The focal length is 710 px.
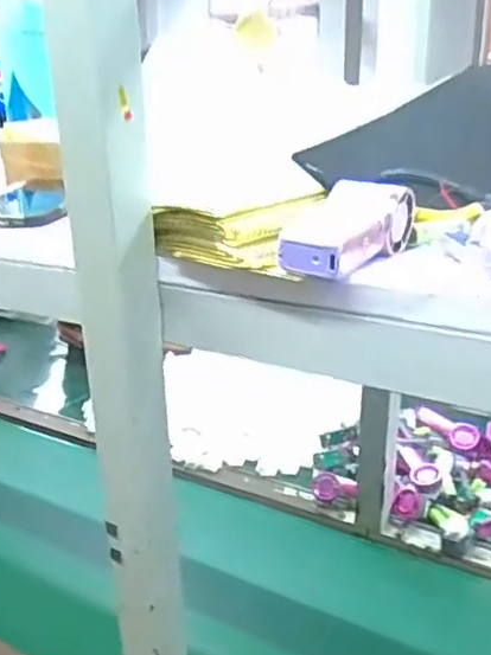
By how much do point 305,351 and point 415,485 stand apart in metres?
0.568

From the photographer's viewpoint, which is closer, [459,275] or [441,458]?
[459,275]

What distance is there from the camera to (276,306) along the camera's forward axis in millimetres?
429

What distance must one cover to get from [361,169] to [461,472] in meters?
0.609

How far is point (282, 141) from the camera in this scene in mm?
728

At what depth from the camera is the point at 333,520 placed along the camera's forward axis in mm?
969

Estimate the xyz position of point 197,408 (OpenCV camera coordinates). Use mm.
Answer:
(-85, 143, 1250)

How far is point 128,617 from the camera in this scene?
526 millimetres

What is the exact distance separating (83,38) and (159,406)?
0.225m

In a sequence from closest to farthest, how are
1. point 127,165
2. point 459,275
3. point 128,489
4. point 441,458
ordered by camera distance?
point 459,275, point 127,165, point 128,489, point 441,458

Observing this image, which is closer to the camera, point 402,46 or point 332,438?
point 402,46

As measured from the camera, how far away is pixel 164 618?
52.5 centimetres

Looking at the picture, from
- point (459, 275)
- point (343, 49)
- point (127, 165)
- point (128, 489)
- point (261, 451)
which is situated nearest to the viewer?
point (459, 275)

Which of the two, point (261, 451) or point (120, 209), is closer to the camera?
point (120, 209)

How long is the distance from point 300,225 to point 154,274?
0.103 meters

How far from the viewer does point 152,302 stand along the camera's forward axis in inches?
18.36

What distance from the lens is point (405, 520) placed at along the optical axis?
93.7cm

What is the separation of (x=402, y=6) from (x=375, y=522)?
1.970 feet

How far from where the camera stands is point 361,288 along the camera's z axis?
386 millimetres

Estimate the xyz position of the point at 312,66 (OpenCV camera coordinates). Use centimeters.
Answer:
(6.5, -25.6, 74.9)

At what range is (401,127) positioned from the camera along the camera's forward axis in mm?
544

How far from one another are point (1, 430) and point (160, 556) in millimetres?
1468

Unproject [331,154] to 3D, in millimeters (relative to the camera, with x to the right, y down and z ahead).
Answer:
(59, -118, 514)
